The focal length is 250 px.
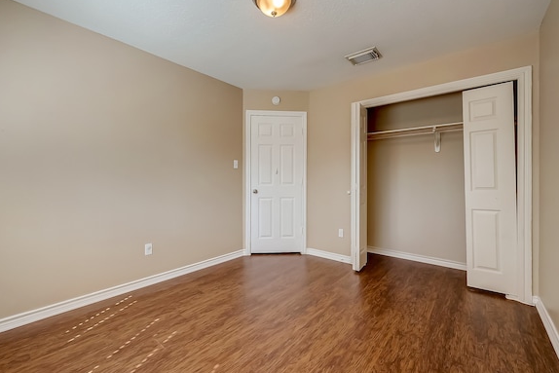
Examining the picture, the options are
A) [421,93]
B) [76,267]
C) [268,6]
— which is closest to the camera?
[268,6]

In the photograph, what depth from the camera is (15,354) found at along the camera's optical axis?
1.55 metres

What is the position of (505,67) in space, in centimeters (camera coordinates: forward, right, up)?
(231, 205, 108)

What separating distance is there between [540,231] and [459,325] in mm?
1053

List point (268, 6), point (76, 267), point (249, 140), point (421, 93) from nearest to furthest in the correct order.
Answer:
point (268, 6), point (76, 267), point (421, 93), point (249, 140)

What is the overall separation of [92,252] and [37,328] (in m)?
0.60

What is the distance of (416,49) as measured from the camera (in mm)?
2452

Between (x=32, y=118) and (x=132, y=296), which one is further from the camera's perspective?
(x=132, y=296)

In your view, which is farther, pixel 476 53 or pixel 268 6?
pixel 476 53

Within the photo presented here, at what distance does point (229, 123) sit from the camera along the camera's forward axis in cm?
338

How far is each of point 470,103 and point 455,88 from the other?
0.22 metres

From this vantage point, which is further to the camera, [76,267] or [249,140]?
[249,140]

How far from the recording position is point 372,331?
186 cm

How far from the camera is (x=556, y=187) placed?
175cm

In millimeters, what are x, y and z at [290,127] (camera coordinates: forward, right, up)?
(3658, 155, 882)

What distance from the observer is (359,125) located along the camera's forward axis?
301 centimetres

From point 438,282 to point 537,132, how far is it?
5.38 ft

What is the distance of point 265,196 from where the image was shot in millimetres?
3656

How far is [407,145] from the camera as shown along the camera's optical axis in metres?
3.46

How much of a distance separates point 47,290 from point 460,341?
3.08 m

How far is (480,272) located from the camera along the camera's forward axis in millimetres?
2494

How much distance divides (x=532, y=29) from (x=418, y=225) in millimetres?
2268

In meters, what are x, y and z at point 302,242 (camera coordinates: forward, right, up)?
(3.72, 0.33, -0.83)
